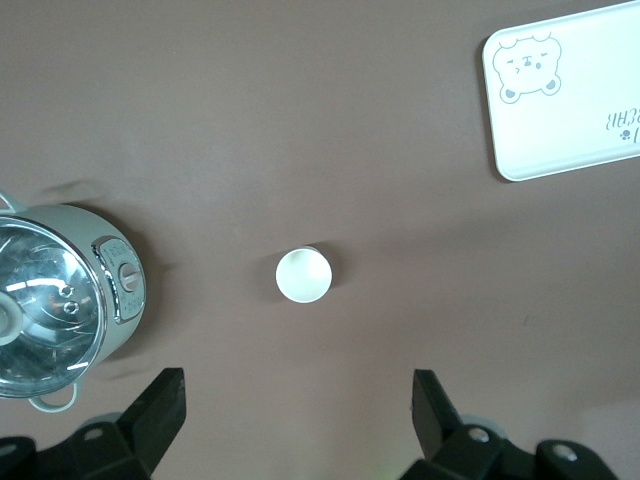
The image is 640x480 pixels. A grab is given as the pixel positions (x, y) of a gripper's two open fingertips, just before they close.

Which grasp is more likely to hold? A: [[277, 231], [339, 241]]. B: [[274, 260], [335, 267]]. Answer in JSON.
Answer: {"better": "B", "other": "slips"}

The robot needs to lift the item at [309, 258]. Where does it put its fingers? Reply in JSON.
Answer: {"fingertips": [[273, 266], [334, 275]]}

